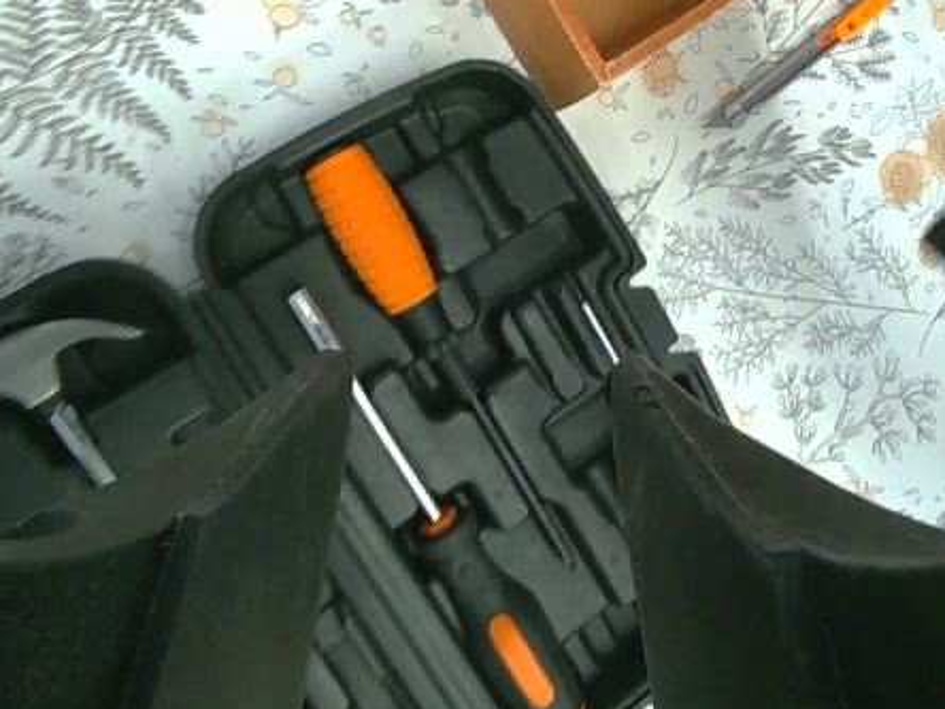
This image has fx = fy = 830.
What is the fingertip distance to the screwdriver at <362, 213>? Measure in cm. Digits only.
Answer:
15.8
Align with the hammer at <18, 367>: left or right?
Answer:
left
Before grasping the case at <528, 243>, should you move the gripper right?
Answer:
yes
